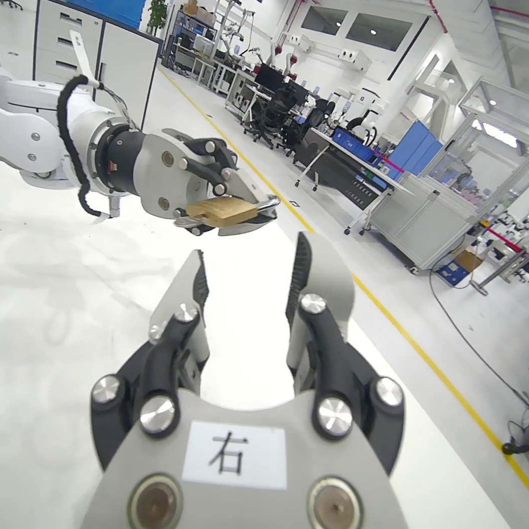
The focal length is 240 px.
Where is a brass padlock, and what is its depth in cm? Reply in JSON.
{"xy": [219, 212], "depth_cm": 16.5}
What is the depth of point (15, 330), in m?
0.25
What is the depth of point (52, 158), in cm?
21.0
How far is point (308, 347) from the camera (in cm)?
7.9
